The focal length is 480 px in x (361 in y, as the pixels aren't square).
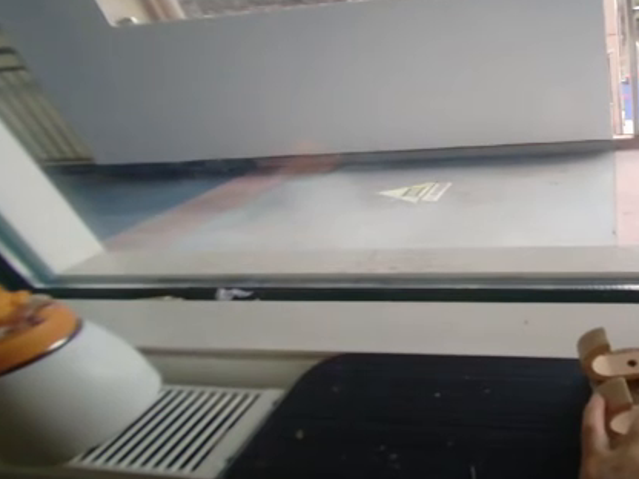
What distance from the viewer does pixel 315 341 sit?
64.0 cm

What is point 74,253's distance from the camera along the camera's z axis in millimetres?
1102

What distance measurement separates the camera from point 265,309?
750 millimetres

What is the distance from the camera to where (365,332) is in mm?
614

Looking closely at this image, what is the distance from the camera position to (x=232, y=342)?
2.334 ft

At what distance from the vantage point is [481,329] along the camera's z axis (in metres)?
0.536

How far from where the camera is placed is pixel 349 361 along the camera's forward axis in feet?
1.872

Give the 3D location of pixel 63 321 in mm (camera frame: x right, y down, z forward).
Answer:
(-197, 85, 571)

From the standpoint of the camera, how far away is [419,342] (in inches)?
21.90

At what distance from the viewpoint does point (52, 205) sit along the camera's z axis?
1062mm

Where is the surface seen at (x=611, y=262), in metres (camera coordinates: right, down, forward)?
(0.366, 0.054, 0.570)
